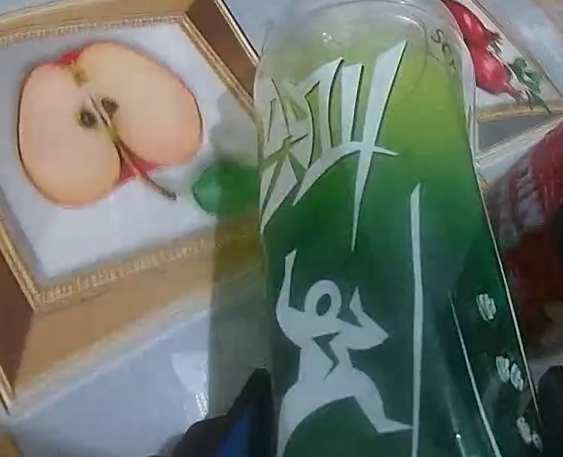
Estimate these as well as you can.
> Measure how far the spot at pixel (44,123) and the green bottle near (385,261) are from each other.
~4.8 inches
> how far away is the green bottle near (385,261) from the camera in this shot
~3.5 inches
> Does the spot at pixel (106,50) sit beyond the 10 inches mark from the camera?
no
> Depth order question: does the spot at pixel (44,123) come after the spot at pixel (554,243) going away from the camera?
yes
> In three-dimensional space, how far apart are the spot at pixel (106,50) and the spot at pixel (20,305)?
~3.8 inches
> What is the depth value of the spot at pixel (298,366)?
~3.5 inches
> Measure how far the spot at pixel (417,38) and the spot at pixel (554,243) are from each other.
~2.5 inches
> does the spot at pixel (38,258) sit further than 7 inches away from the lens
no
